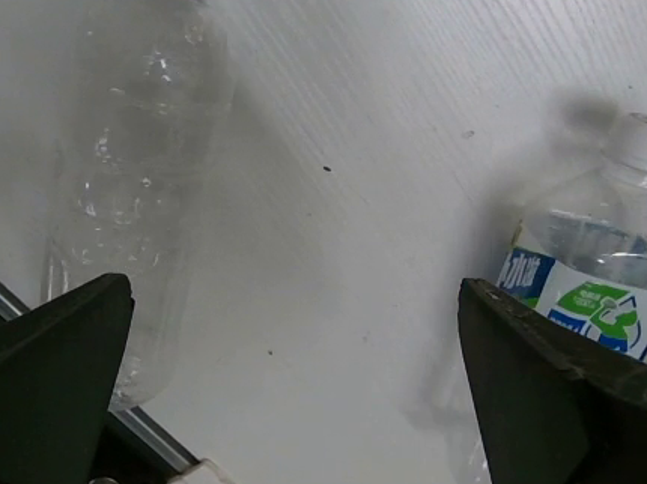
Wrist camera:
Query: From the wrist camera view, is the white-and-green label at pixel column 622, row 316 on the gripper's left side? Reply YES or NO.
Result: NO
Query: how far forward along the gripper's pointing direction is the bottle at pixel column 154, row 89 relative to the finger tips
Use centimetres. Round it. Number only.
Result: 13
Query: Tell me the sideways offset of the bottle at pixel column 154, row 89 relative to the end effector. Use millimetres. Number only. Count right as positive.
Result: -65
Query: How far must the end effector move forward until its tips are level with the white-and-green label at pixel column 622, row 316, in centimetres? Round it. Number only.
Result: 4
